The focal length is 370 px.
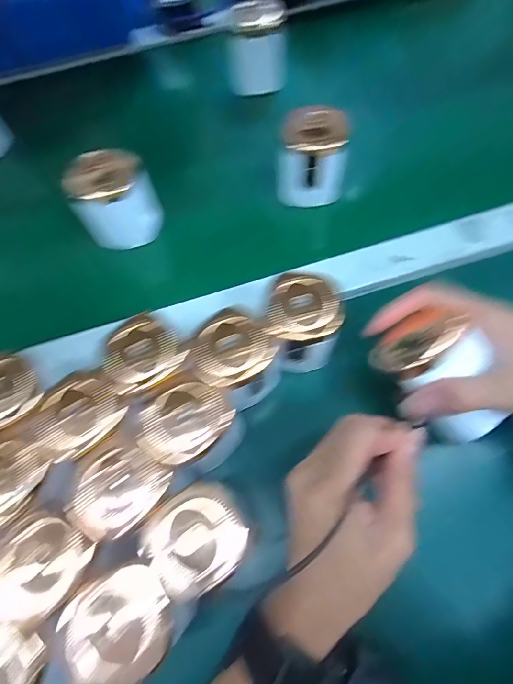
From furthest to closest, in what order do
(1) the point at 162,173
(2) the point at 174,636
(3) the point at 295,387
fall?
1. (1) the point at 162,173
2. (3) the point at 295,387
3. (2) the point at 174,636

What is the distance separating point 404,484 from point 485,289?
83.7 cm

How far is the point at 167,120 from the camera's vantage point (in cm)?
65.7

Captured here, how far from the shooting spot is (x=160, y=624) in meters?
0.198

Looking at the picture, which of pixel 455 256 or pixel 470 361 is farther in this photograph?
pixel 455 256

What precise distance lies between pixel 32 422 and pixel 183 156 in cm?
59.6

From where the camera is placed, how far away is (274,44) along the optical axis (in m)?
0.435

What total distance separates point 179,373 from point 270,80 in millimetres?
399

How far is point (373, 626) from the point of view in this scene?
29.6cm

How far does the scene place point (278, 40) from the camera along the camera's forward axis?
433 millimetres

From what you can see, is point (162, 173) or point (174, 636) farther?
point (162, 173)

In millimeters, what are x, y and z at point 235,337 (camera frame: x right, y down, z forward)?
(-15, -3, 260)

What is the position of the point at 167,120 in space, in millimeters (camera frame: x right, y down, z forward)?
(-157, -390, 658)

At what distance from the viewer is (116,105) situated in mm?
619

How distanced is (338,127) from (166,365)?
0.864 feet

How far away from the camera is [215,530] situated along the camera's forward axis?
216 millimetres

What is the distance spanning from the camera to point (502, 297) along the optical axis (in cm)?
85.6

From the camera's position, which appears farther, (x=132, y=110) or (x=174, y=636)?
(x=132, y=110)

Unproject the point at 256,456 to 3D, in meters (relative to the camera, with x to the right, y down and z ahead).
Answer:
(0.000, 0.092, 0.299)

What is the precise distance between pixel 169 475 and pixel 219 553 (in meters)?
0.053

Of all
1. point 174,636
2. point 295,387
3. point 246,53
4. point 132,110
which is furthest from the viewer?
point 132,110

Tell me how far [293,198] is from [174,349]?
21.8 cm

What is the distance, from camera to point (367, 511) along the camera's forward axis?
0.682 feet
